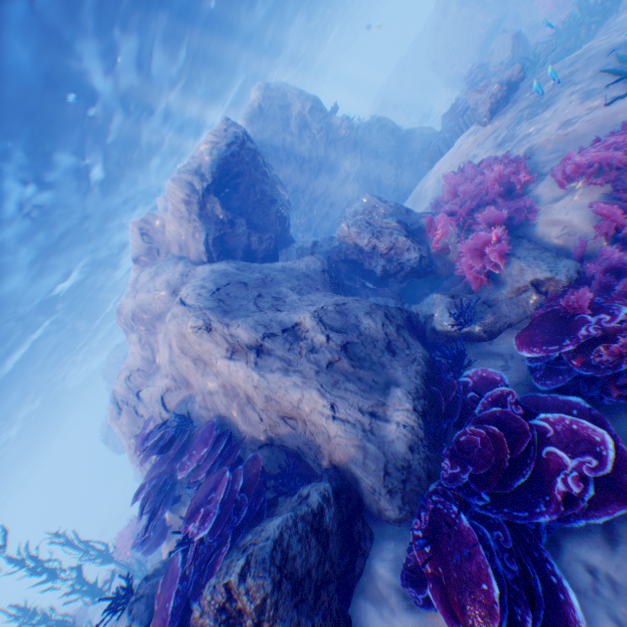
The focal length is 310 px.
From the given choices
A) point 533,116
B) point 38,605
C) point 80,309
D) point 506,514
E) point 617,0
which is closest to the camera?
point 506,514

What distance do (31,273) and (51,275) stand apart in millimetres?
1627

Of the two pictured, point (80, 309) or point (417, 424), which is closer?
point (417, 424)

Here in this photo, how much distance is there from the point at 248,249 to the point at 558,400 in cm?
754

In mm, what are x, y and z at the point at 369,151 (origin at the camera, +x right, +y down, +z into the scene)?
(2931, -8437, 16312)

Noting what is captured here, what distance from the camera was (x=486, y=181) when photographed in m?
6.82

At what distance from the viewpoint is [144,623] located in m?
4.31

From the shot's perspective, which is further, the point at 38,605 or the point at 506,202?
the point at 38,605

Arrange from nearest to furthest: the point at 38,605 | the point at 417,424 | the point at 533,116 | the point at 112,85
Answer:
the point at 417,424 → the point at 533,116 → the point at 112,85 → the point at 38,605

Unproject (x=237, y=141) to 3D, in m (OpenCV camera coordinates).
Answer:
(-2.03, -4.60, 8.39)

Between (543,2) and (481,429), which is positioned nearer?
(481,429)

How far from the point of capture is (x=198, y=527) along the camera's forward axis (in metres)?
4.00

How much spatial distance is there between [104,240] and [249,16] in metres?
14.0

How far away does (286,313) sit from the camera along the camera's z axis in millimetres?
5738

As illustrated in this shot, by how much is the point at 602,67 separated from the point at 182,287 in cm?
1134

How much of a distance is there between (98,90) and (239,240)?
24.5 feet

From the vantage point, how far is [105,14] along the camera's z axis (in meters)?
8.75

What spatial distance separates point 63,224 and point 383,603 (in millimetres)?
16826

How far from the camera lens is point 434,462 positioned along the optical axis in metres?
4.14

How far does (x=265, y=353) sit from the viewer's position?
17.5ft

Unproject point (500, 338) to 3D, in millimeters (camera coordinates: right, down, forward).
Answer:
(3118, 417, 5238)

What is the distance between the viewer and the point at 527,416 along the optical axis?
335 cm

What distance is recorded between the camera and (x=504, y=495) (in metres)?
3.03
